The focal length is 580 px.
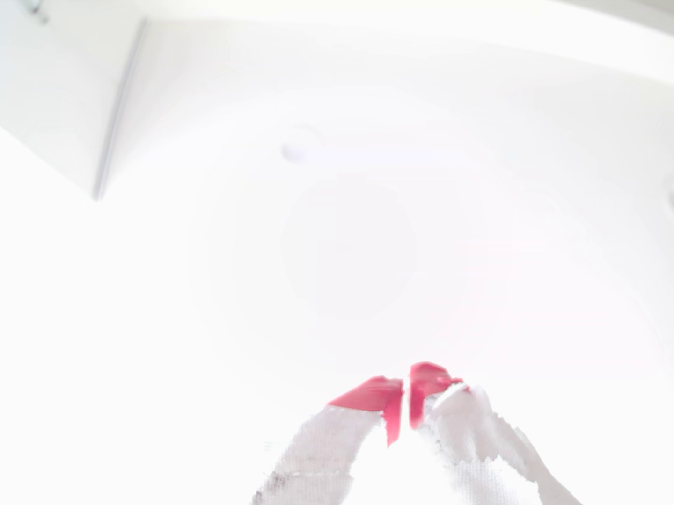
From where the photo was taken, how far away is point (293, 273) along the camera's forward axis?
1.063 ft

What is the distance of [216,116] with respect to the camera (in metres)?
0.341

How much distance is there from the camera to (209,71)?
0.347 metres

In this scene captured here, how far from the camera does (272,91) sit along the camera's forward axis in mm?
343

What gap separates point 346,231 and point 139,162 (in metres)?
0.135

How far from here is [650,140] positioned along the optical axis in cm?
34.4

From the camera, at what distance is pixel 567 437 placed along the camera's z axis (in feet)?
1.012

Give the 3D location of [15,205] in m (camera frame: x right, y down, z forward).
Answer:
(-0.207, -0.031, 0.313)

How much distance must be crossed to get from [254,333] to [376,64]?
7.14 inches

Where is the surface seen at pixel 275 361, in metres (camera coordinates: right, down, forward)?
(-0.034, 0.060, 0.316)

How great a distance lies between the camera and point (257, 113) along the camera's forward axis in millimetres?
341

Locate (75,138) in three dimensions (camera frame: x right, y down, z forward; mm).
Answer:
(-146, -64, 284)

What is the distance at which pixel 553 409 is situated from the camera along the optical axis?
311 mm

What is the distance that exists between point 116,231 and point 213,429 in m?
0.131

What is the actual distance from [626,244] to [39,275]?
1.228 feet

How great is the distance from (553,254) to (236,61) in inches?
9.11

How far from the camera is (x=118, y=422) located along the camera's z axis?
30.8cm

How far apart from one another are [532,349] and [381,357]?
8.9 cm
